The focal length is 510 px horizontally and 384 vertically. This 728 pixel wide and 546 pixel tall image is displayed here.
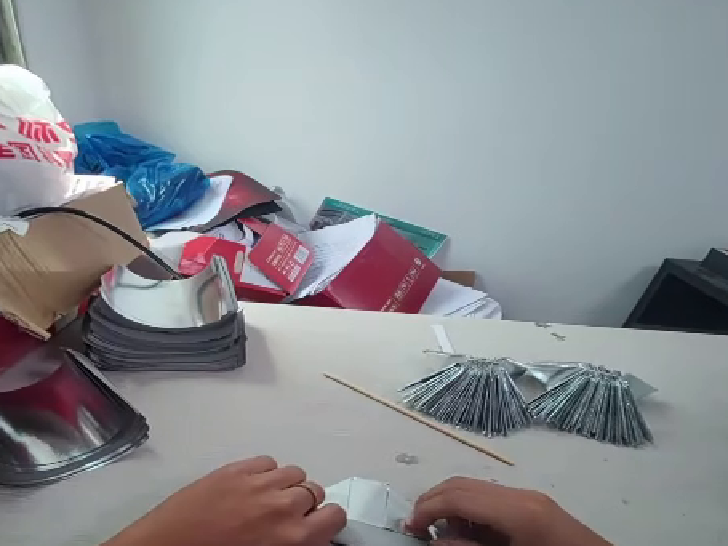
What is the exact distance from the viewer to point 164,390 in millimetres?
440

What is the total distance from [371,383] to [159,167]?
0.74 meters

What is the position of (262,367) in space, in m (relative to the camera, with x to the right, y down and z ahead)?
(-0.104, 0.127, 0.493)

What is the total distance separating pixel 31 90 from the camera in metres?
0.48

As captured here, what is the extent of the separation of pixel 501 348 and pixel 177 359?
1.187 feet

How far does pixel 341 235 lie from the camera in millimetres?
1171

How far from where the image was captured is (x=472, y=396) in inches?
18.29

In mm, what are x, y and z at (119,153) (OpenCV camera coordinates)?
(-483, -311, 948)

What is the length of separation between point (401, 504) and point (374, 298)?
2.210 feet

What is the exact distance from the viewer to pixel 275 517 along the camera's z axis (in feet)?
0.83

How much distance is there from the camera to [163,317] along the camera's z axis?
417 millimetres

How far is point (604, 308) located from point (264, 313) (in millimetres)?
1046

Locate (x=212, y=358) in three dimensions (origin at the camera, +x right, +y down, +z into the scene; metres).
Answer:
(-0.148, 0.111, 0.471)

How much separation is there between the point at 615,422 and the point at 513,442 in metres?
0.10

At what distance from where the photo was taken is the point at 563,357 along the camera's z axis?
1.968 feet

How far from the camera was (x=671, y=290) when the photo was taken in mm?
1319

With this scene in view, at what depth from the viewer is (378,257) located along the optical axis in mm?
1052
